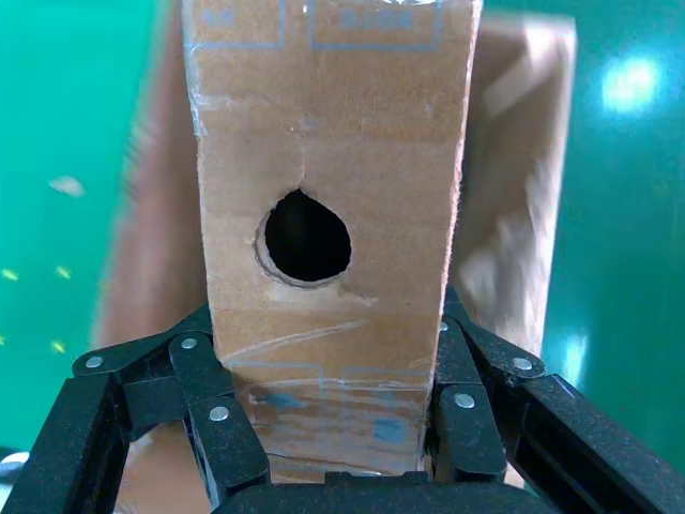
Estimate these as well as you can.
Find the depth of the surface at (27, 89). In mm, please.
488 mm.
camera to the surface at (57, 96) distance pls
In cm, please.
48.1 cm.
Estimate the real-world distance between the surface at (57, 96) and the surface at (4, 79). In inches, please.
2.5 in.
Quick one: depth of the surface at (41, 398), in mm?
499 mm.
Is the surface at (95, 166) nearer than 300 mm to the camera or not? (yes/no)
No.
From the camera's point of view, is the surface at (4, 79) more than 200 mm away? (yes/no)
Yes.
